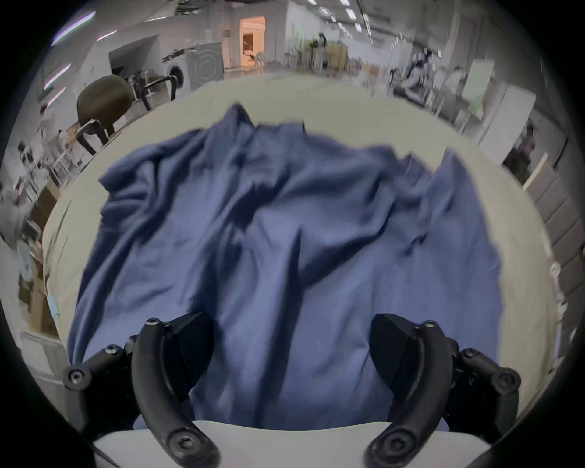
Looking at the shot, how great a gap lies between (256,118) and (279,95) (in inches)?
7.19

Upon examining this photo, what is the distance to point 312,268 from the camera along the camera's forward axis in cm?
14.3

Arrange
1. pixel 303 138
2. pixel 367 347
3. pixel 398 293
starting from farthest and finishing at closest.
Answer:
pixel 303 138 → pixel 398 293 → pixel 367 347

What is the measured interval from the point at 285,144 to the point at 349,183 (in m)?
0.100

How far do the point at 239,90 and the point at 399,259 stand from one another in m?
0.578

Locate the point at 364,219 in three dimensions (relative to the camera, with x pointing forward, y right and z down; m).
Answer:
(0.169, 0.074, -0.015)

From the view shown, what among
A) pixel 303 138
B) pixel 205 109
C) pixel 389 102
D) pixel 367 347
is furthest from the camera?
pixel 389 102

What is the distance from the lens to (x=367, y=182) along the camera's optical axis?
0.602ft

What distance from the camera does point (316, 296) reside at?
0.452 feet

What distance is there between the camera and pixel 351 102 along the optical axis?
364 millimetres

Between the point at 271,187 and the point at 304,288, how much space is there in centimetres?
10.6

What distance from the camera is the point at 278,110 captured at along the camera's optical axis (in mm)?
282

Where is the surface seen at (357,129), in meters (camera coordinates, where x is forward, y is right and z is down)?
(0.257, 0.115, -0.185)

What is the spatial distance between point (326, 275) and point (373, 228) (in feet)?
0.218

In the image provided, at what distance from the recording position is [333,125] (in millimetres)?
256

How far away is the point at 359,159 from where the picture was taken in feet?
0.628

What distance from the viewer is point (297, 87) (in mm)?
415

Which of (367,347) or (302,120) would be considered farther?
(302,120)

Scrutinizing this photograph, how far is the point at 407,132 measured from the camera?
0.973 ft

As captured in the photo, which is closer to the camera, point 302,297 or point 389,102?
point 302,297

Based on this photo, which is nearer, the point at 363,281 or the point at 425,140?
the point at 363,281

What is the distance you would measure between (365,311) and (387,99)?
2.630ft

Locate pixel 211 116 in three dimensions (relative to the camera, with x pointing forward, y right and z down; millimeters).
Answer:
(270, -162, -237)
